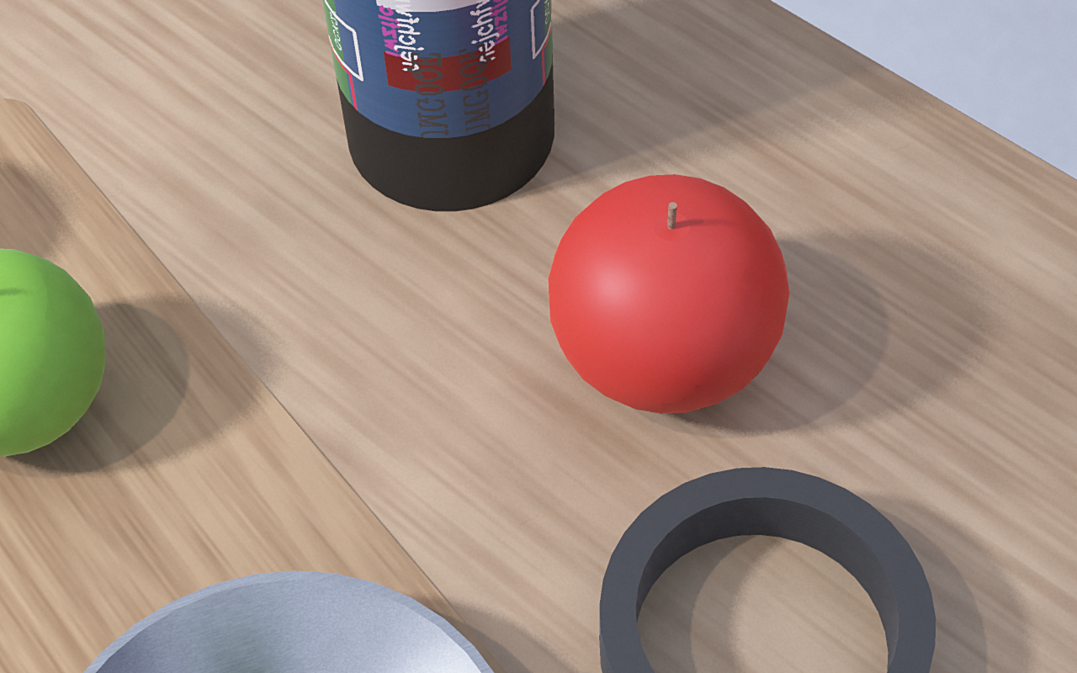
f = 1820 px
Operator: Quick one: depth of the surface at (66, 194), in millimeters? Leave out the unit.
Robot: 652
Operator: how far away is the surface at (650, 218) from the camera in this shot
(in millimeters) Leave out the unit.
Robot: 552
Operator: Camera-to-surface at (741, 357) range, in millimeters? Leave out the unit.
Robot: 554
Operator: Measure the surface at (198, 668) to the surface at (66, 194), straight line. (in millimeters) Leave out the unit.
Robot: 202
